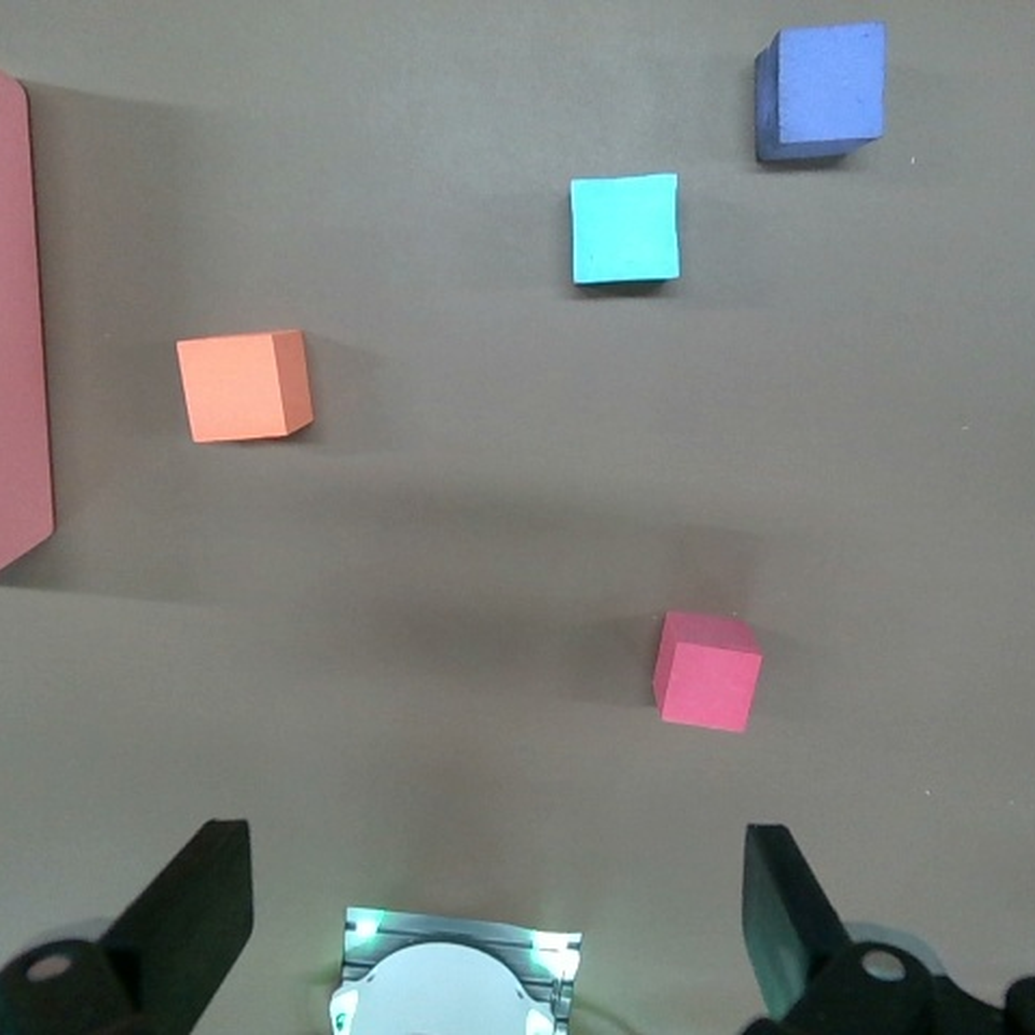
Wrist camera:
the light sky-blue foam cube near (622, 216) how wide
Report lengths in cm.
approx. 5.9 cm
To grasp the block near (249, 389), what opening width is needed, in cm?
approx. 7.7 cm
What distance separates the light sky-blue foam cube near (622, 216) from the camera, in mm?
approx. 483 mm
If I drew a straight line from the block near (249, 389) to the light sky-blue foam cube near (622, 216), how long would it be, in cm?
approx. 24.6 cm
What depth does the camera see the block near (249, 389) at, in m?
approx. 0.508 m
